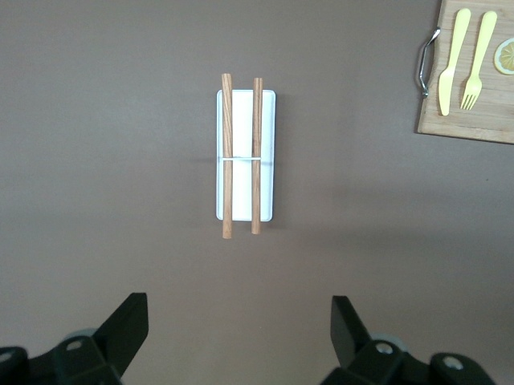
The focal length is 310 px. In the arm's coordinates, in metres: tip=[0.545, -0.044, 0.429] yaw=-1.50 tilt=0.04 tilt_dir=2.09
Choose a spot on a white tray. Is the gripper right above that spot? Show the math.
White tray: at (242, 96)
Spot straight below the gripper: (263, 205)
Error right in the image ≈ -0.031 m
Error up in the image ≈ 0.194 m
Image right, in the arm's axes = (cos(yaw), sin(yaw)) = (cos(-1.50), sin(-1.50)) = (0.071, -0.997)
Image up, in the arm's axes = (-sin(yaw), cos(yaw)) = (0.997, 0.071)
Move = error right * image right + error up * image up = -0.031 * (0.071, -0.997) + 0.194 * (0.997, 0.071) = (0.191, 0.045) m
Goal = tip + move = (0.545, -0.044) + (0.191, 0.045) = (0.736, 0.001) m
Distance to move = sqrt(0.191^2 + 0.045^2) = 0.196 m
Lined up (within 0.02 m)? 0.196 >= 0.02, so no
